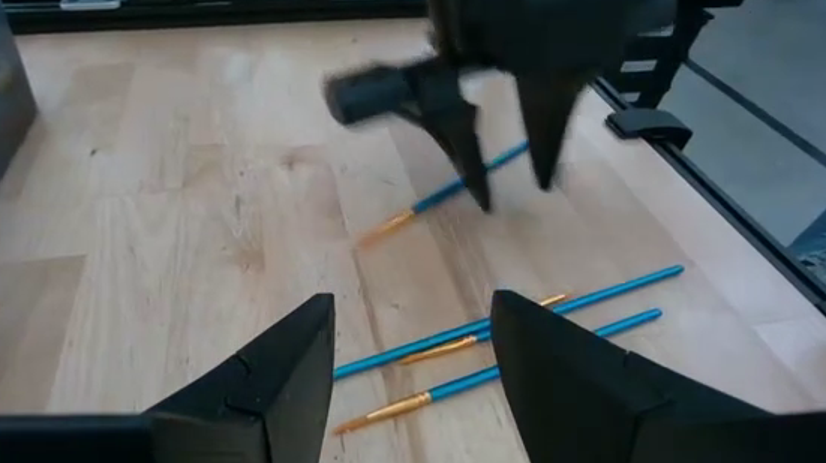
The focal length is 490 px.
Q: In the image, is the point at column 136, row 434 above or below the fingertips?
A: below
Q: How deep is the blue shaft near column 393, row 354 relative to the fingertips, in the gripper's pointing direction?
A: about 9.0 centimeters
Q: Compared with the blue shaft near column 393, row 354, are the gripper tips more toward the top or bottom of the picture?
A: top
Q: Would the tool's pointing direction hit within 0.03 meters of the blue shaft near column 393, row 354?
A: no
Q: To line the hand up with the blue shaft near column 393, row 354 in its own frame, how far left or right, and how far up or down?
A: right: 0.2 centimeters; down: 7.6 centimeters
